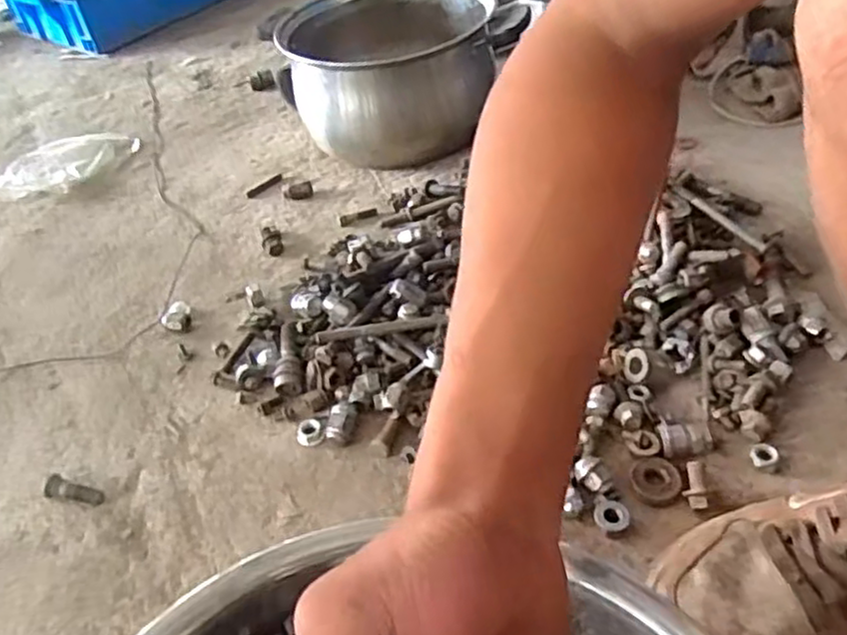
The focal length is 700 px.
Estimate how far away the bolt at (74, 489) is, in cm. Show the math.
Edge pixels: (45, 484), (105, 499)
Actual size ≈ 5.0 cm
Size in the image = sqrt((105 - 45)^2 + (499 - 484)^2) = 62 px
Depth = focal length * actual size / size in the image = 700 * 5.0 / 62 = 56.5 cm
